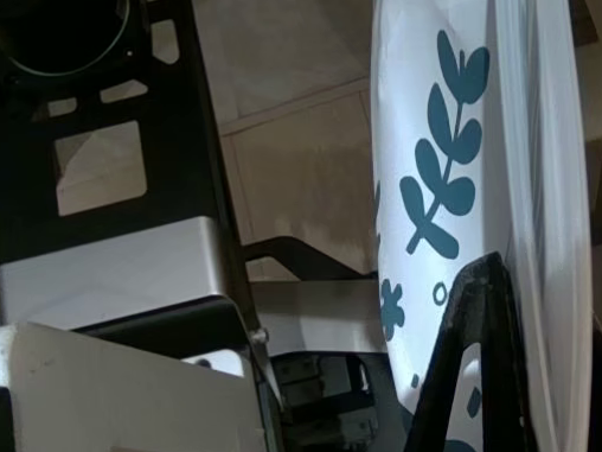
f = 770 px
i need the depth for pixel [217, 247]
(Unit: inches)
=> The camera is 19 in from pixel [217, 247].
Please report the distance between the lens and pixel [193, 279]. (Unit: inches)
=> Roughly 19 in.
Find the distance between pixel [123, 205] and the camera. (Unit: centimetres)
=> Roughly 53 cm from the viewpoint.
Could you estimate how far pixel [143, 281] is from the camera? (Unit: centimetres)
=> It's roughly 50 cm from the lens.
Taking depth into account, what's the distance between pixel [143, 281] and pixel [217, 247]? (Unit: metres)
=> They're about 0.05 m apart.
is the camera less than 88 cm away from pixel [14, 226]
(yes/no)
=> yes
